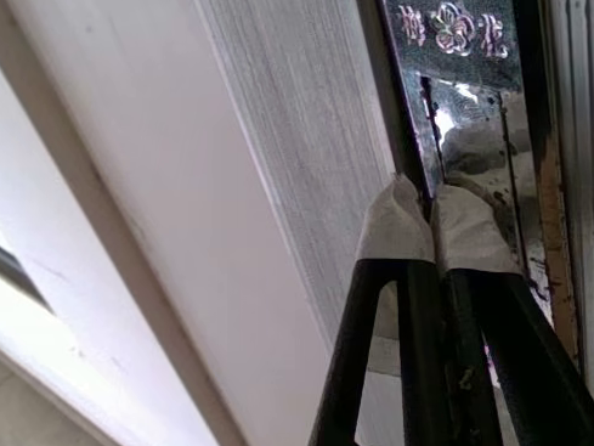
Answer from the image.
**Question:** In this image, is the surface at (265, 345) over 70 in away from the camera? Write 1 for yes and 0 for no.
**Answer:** 0

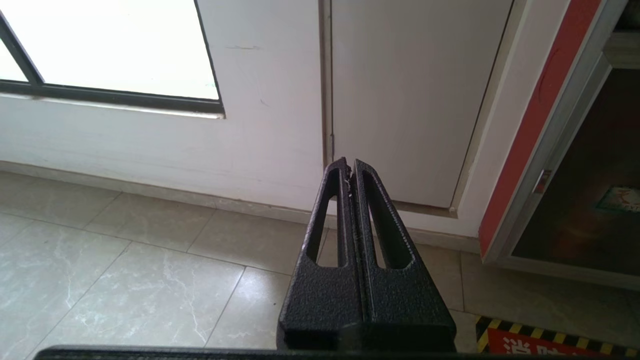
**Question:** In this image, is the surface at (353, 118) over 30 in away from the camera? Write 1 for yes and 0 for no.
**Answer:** 1

